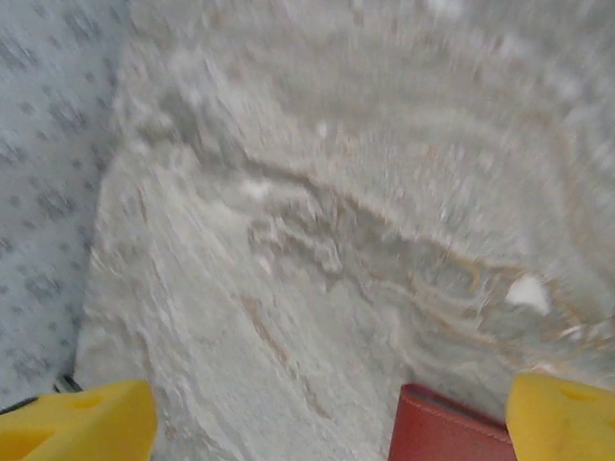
Input: what is distance of the point at [31, 289] to the camera
In centimetres, please.
Output: 59.6
Input: Who is nearer to the camera, the point at [504, 253] or the point at [268, 198]?
Output: point at [504, 253]
Input: Compute the norm of the vector from the point at [52, 310] to the point at [466, 31]. In centimetres, please.
Output: 62.6
